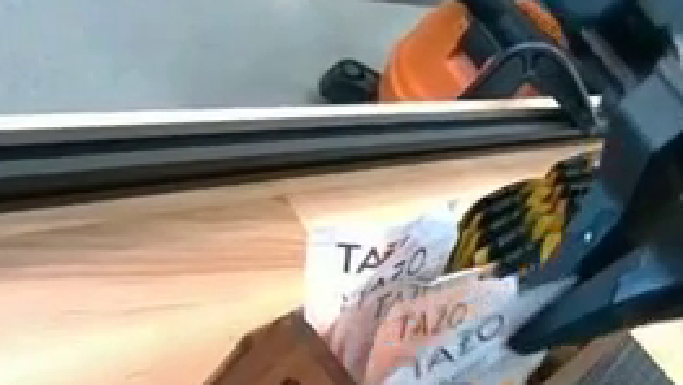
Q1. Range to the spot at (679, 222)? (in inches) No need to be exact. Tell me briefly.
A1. The spot at (679, 222) lies at roughly 9in from the camera.

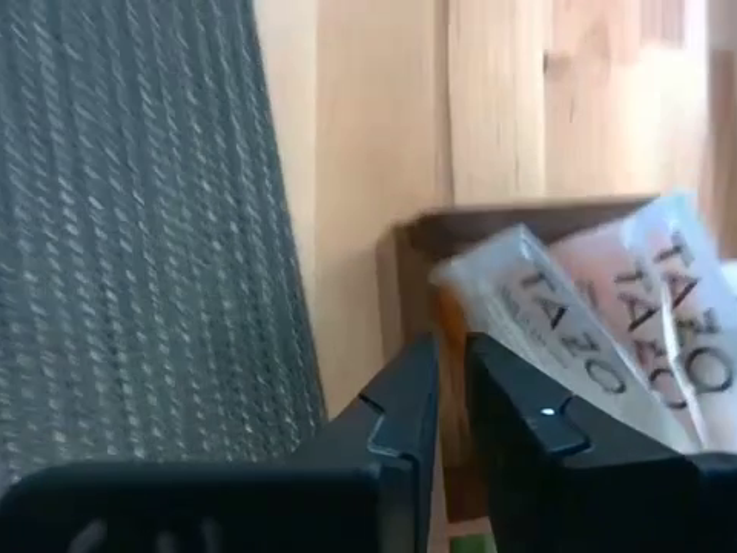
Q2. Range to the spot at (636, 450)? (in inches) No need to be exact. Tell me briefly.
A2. The spot at (636, 450) lies at roughly 2in from the camera.

